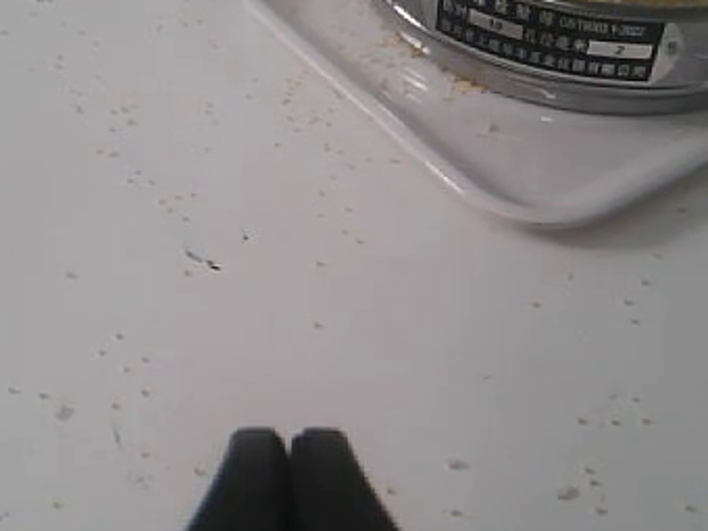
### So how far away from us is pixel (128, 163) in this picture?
~349 mm

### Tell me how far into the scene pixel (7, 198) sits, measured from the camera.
~334 mm

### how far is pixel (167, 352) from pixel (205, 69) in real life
~142 mm

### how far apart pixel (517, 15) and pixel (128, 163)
~140 mm

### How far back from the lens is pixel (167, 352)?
~289 mm

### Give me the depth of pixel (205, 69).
~389 mm

